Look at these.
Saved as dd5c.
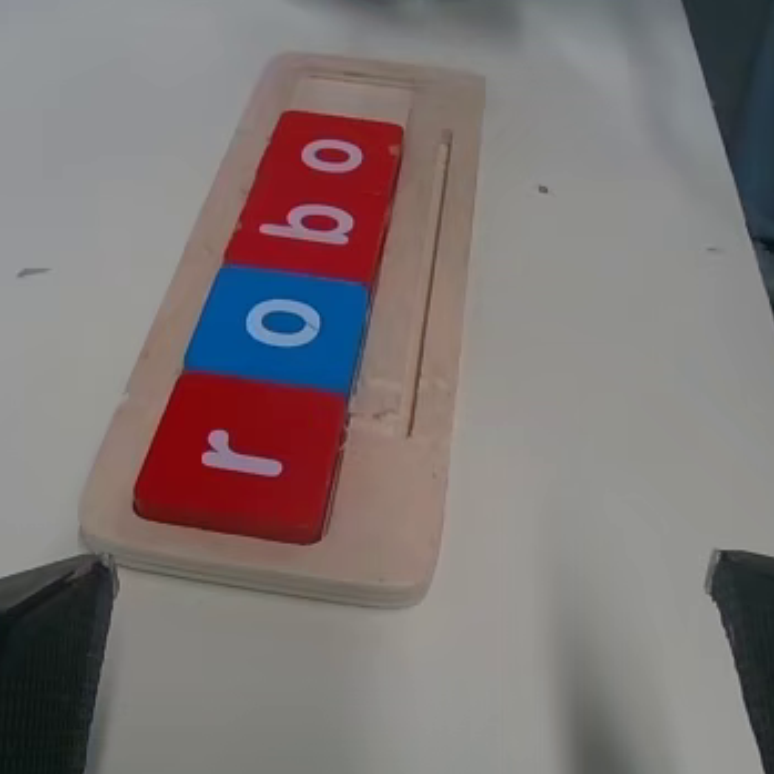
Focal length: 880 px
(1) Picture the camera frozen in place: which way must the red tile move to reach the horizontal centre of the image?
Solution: right
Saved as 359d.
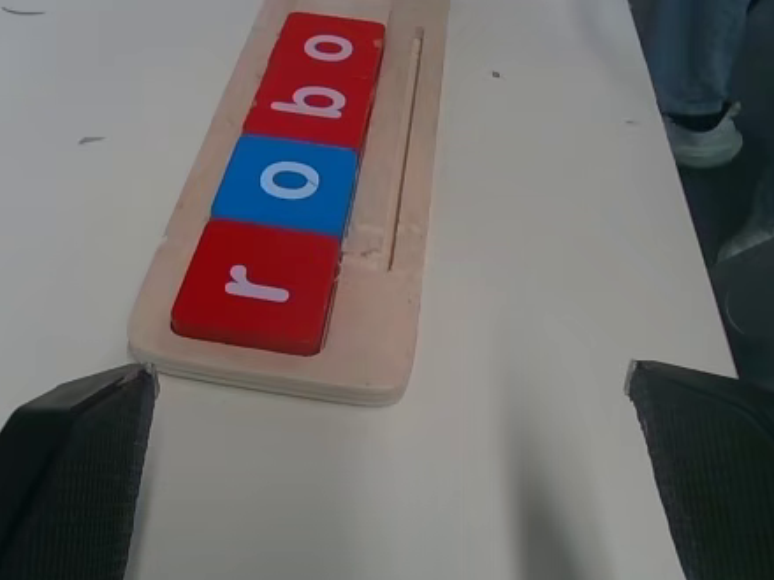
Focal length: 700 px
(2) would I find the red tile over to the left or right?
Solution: left
